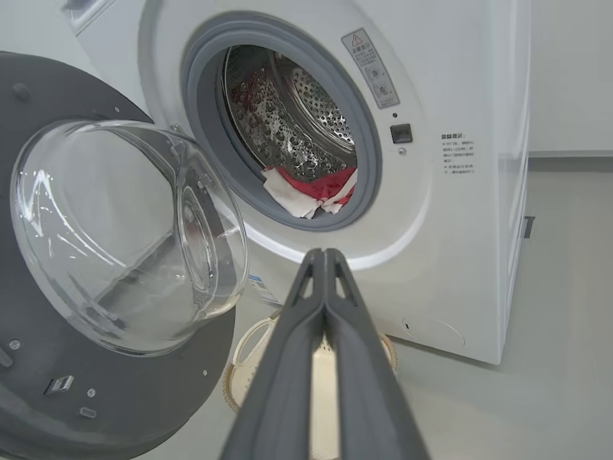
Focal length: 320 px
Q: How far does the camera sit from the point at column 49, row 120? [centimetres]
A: 27.9 cm
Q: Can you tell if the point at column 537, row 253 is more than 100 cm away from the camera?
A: no
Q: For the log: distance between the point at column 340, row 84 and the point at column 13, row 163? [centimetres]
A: 28.2 cm
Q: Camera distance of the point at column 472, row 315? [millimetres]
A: 432 mm
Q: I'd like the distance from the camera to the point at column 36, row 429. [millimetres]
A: 201 mm
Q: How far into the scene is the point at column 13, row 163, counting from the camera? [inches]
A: 9.4 in
